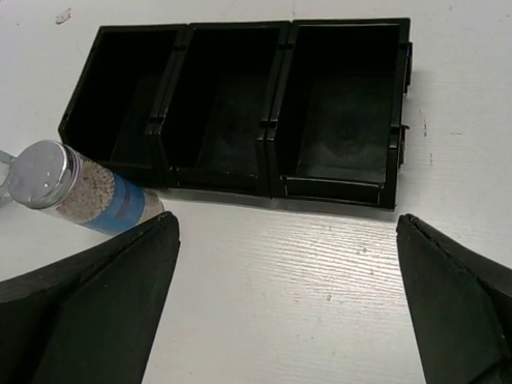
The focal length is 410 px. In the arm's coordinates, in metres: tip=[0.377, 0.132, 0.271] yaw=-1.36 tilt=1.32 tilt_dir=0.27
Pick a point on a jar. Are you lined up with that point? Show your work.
Jar: pixel (54, 181)
Where the gripper would land if lowered straight down: (361, 306)
Offset right in the image ≈ -0.226 m
Offset up in the image ≈ 0.083 m
Image right, in the arm's axes = (cos(yaw), sin(yaw)) = (cos(-1.36), sin(-1.36)) = (0.209, -0.978)
Image up, in the arm's axes = (-sin(yaw), cos(yaw)) = (0.978, 0.209)
Move = offset right × image right + offset up × image up = -0.226 × (0.209, -0.978) + 0.083 × (0.978, 0.209) = (0.034, 0.238) m
Target = tip + move = (0.377, 0.132) + (0.034, 0.238) = (0.411, 0.370) m
Length of the move = √(0.034² + 0.238²) = 0.240 m
Lined up (within 0.02 m)? 0.240 ≥ 0.02, so no
